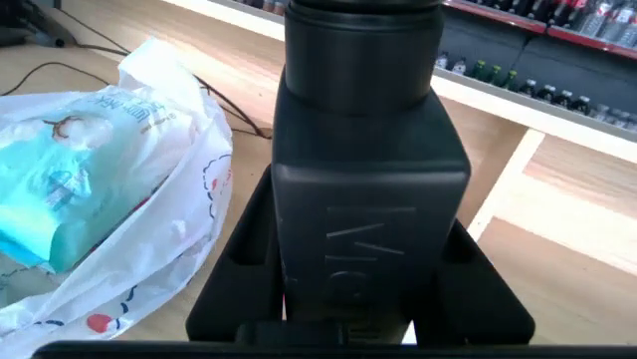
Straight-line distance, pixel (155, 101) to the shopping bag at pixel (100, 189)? About 14.3 centimetres.
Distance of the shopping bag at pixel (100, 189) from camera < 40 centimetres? Yes.
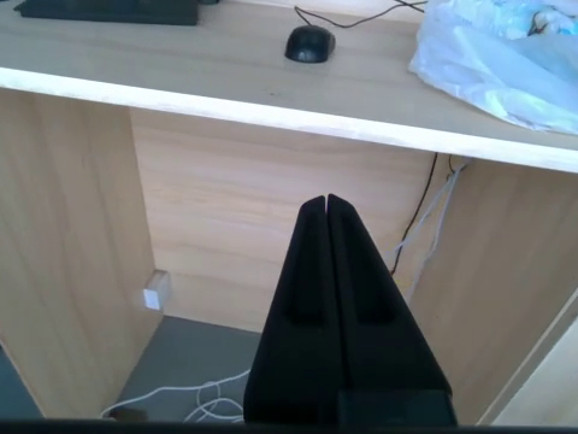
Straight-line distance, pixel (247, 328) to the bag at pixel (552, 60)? About 107.5 centimetres.
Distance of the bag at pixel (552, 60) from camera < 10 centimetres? No.
